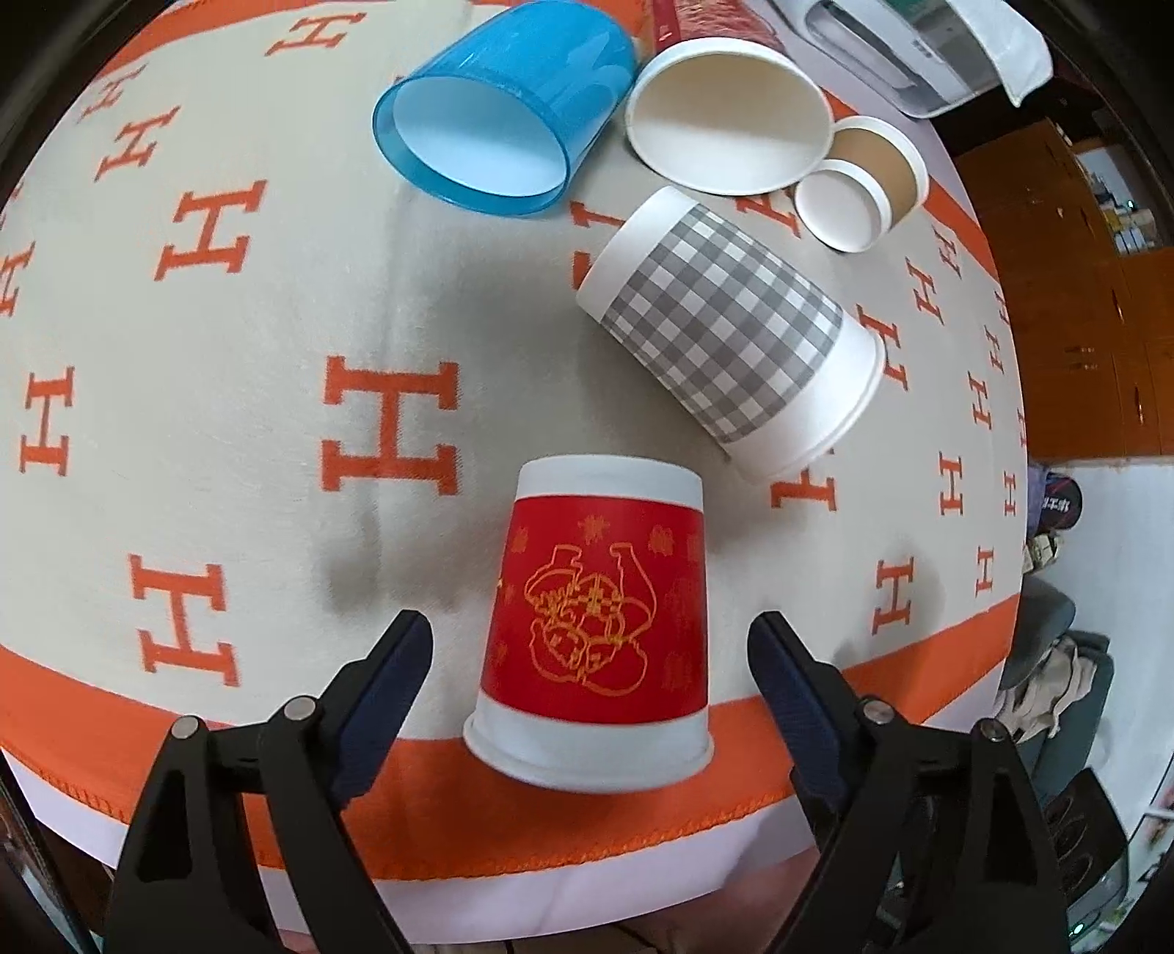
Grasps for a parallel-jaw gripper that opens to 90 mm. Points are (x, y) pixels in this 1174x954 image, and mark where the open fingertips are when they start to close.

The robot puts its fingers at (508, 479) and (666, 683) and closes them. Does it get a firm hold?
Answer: No

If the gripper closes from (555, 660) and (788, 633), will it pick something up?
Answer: No

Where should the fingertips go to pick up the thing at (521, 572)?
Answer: [[431, 630], [721, 619]]

